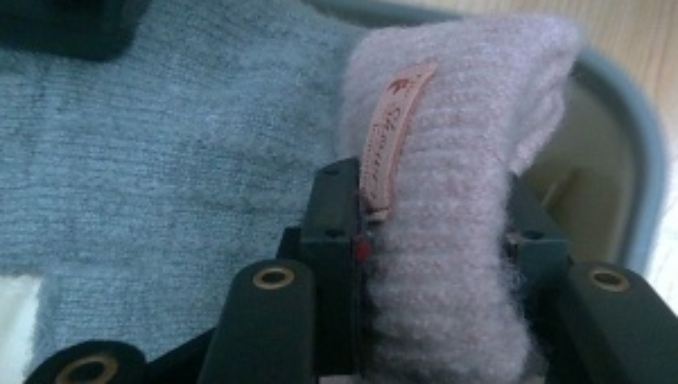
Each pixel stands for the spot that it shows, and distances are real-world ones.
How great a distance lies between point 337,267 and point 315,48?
0.077 metres

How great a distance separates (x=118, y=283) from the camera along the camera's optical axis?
0.134 m

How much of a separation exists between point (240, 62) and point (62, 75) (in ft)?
0.141

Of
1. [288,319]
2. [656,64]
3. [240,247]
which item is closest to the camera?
[288,319]

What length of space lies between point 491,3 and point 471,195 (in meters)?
0.184

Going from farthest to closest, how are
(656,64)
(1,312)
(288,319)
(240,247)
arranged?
(1,312) → (656,64) → (240,247) → (288,319)

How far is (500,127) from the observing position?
8.2 cm

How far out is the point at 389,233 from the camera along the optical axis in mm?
83

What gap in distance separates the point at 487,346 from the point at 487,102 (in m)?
0.041

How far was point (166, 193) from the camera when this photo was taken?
4.82 inches

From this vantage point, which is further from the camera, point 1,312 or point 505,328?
point 1,312

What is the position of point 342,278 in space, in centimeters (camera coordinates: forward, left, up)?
(7.6, -0.1, -1.3)

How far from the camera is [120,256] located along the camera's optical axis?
0.135 meters

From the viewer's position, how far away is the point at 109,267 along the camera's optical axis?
134mm

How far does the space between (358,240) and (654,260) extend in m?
0.154

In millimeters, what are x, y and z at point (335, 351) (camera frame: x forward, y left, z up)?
(77, 0, -25)

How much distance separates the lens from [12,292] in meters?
0.246

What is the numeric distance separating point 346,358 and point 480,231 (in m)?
0.029

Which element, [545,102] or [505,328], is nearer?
[505,328]

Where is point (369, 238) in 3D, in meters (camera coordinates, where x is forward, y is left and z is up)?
(0.085, -0.005, -0.008)

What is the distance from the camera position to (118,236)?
0.132m

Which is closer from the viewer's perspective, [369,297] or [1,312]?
[369,297]

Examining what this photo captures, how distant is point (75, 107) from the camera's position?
0.130 metres
